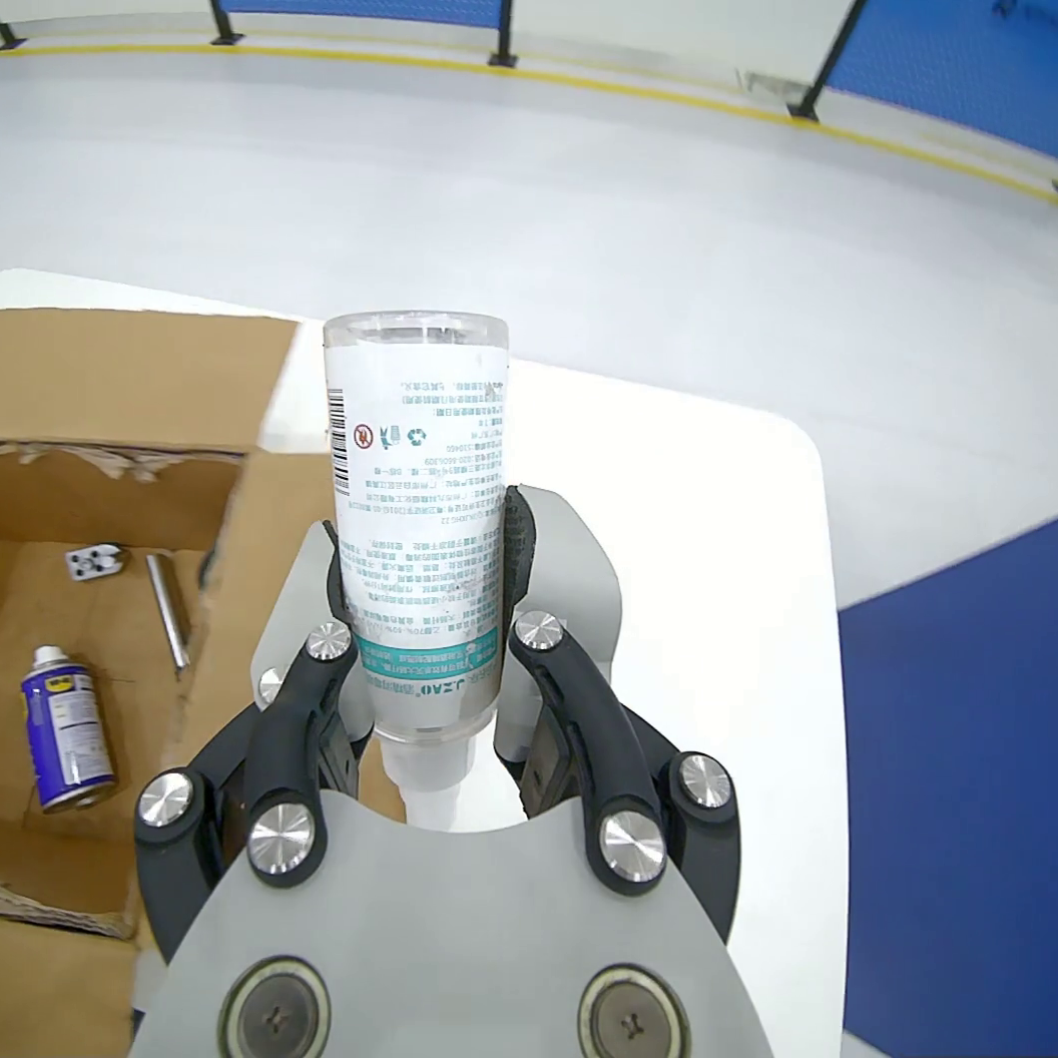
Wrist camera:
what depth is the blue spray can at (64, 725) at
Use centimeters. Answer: I'd say 32 cm.
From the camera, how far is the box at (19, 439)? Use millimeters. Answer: Approximately 279 mm.
